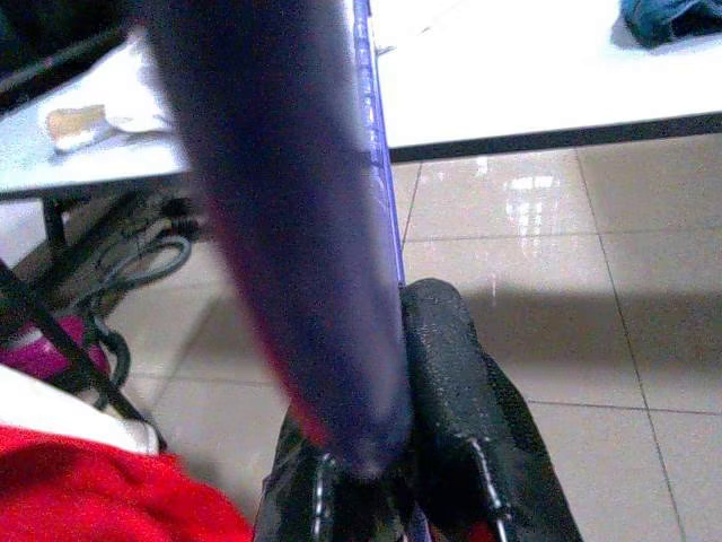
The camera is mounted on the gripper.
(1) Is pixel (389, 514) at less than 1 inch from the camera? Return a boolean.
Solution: false
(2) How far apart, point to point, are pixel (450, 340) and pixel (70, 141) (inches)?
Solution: around 24 inches
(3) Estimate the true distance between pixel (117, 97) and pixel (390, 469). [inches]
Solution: around 21 inches
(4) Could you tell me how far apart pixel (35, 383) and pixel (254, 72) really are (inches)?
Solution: around 22 inches
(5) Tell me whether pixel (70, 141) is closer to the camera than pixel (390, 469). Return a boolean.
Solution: false
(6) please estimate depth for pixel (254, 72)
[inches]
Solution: around 2 inches
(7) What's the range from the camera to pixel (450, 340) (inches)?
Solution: around 3 inches
